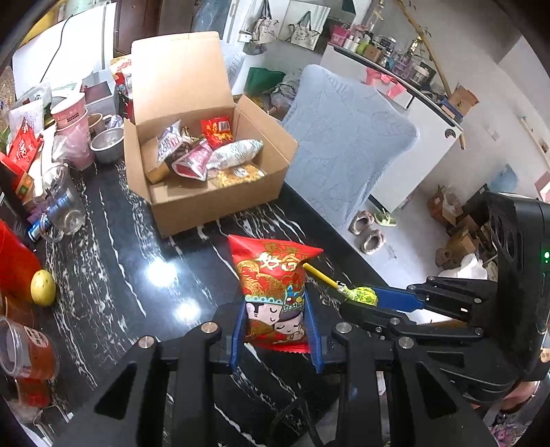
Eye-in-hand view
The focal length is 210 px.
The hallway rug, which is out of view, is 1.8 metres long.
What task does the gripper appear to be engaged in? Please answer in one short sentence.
The gripper appears to be moving a packet to or from a box of packets.
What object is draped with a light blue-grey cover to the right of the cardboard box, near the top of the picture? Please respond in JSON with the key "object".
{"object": "chair"}
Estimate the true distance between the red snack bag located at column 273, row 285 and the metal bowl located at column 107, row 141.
53.7 cm
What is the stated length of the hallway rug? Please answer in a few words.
1.8 metres.
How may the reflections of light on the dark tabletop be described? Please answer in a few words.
Bright, whitish glare spots.
